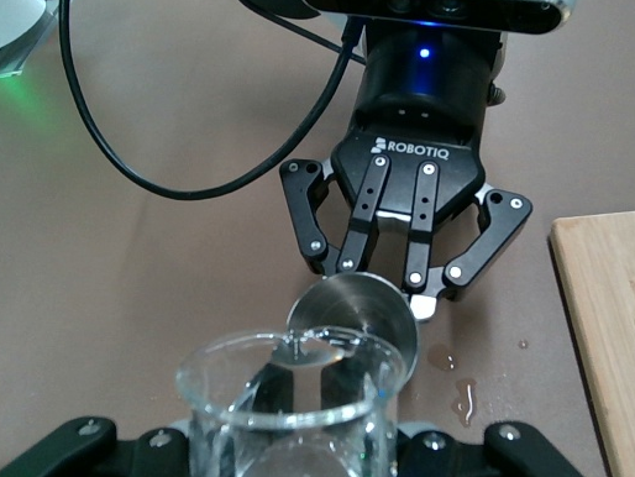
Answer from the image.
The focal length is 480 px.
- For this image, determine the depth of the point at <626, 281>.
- about 285 millimeters
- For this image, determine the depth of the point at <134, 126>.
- about 520 millimeters
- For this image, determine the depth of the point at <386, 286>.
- about 204 millimeters
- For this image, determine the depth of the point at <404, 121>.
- about 249 millimeters
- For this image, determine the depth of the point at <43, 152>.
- about 533 millimeters
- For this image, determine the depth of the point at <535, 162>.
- about 370 millimeters
